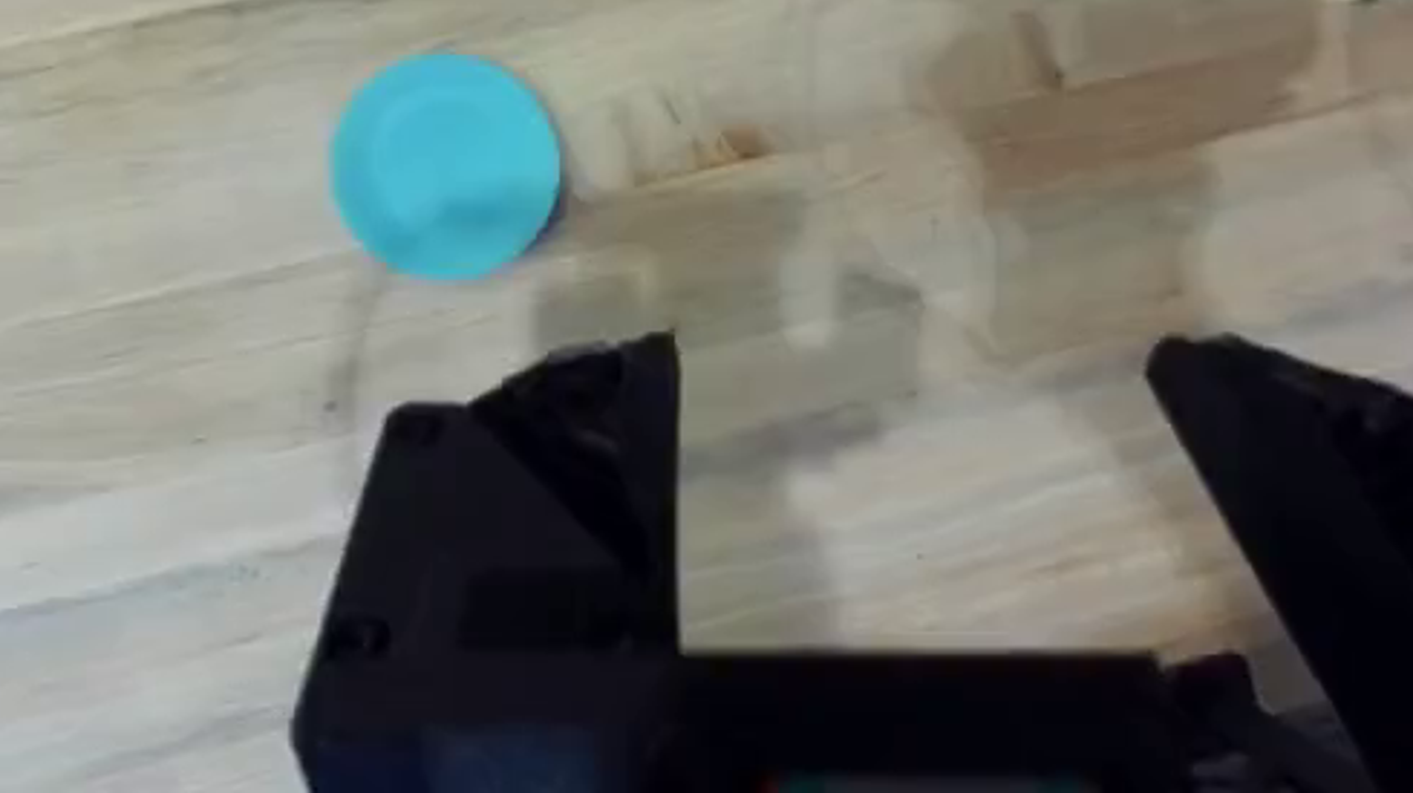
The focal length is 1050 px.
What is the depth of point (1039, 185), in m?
0.56
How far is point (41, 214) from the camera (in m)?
0.53
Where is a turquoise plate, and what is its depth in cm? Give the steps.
Position in the image: (448, 165)
Opposite edges: (330, 165), (563, 165)
Size in pixels = 563 - 330 = 233 px
True size: about 11.9 cm
Depth = focal length * true size / size in pixels = 1050 * 11.9 / 233 = 53.6 cm
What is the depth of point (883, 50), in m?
0.56
